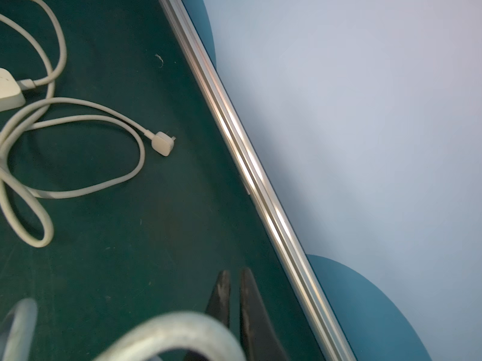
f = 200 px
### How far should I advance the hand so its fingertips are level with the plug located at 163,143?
About 27.0 centimetres.

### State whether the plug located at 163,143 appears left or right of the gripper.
Left, I think.

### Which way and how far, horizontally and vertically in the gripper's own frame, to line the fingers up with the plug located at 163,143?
The gripper should go 12.0 centimetres to the left and 3.0 centimetres down.

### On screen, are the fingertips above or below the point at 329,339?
In the shot, the fingertips are above the point at 329,339.

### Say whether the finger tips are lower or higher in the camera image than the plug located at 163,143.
In the camera image, the finger tips appear lower than the plug located at 163,143.

